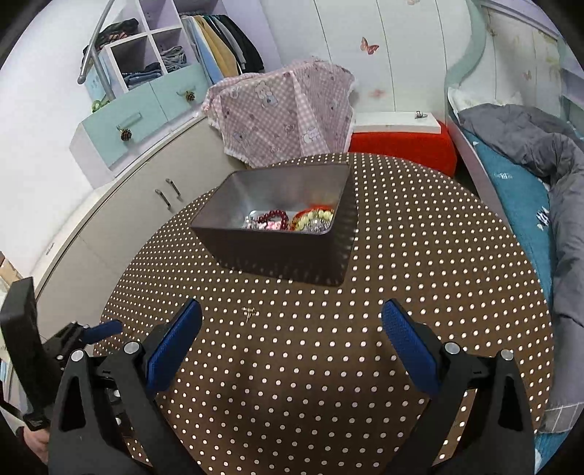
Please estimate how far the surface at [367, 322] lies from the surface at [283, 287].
Around 82 mm
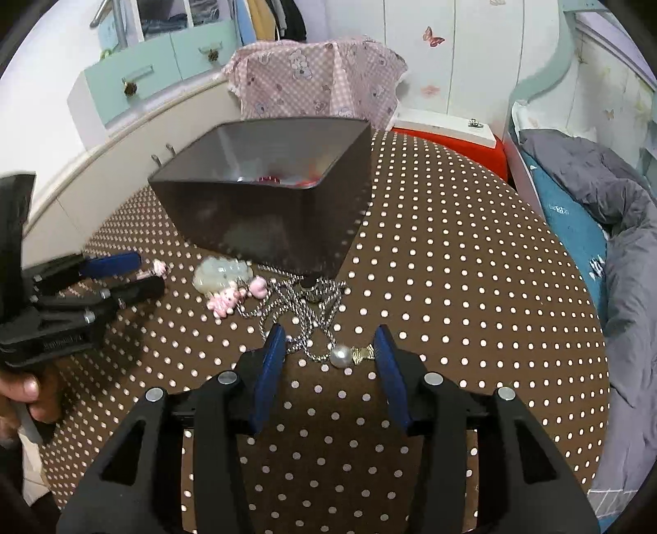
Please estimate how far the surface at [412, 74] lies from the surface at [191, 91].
Around 1172 mm
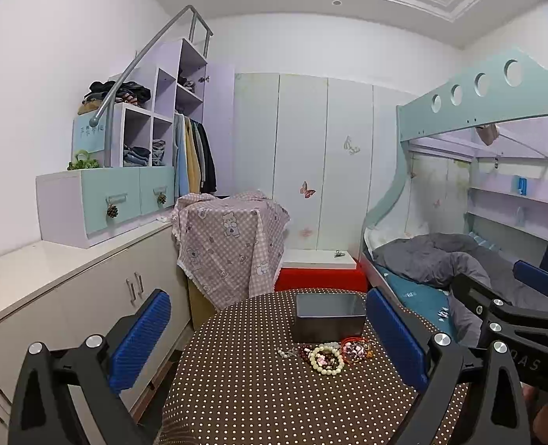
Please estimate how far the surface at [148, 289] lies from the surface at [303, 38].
Around 2156 mm
